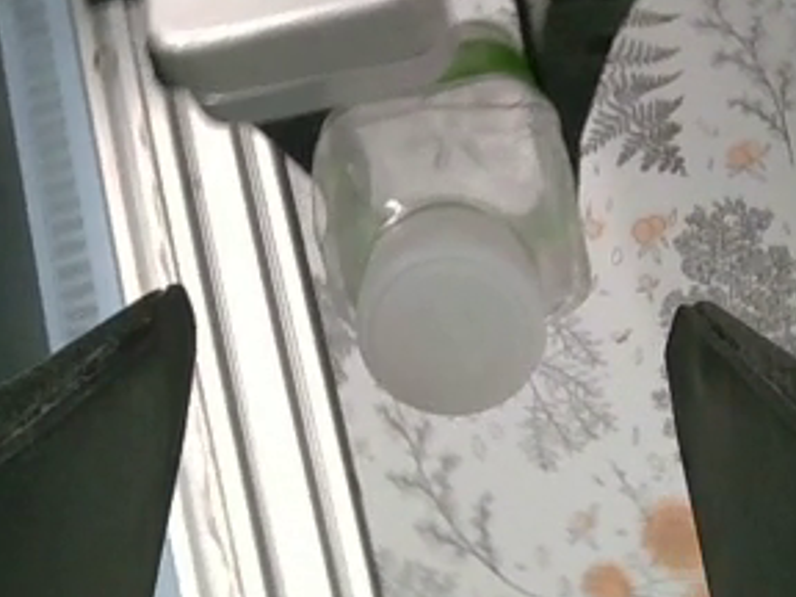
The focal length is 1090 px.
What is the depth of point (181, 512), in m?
0.512
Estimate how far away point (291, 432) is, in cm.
51.7
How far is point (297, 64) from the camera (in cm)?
15.5
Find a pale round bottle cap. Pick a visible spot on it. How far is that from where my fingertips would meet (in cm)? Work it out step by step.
Where the fingertips would meet: pixel (429, 321), depth: about 14.9 cm
Pale round bottle cap: pixel (451, 308), depth: about 18.6 cm
Forward = object depth - fingertip depth = 18.6 - 14.9 = 3.7 cm
Right of the fingertips: about 0.3 cm
Down from the fingertips: about 0.3 cm
Total distance = sqrt(forward^2 + right^2 + down^2) = sqrt(3.7^2 + 0.3^2 + 0.3^2) = 3.7 cm
